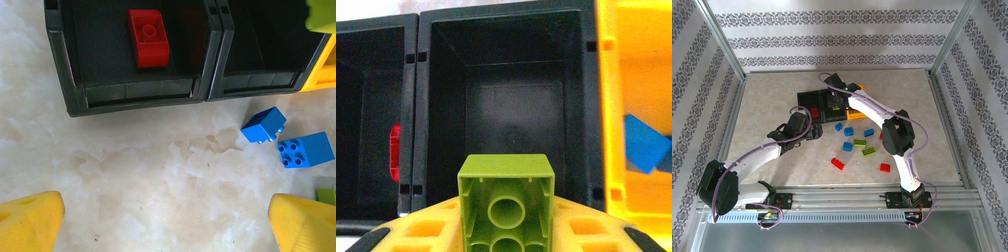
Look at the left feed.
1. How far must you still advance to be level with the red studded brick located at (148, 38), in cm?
14.8cm
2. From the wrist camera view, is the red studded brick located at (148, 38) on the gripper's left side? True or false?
true
